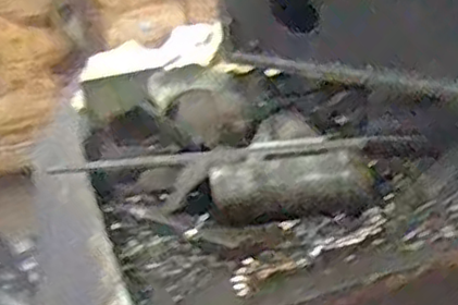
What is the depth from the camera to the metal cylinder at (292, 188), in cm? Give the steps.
Opposite edges: (210, 196), (374, 178)
Physical size across the view ≈ 13.3 cm
Size in pixels = sqrt((374 - 210)^2 + (196 - 178)^2) = 165 px
Focal length ≈ 740 px
Distance = focal length * physical size / size in pixels = 740 * 13.3 / 165 = 59.6 cm
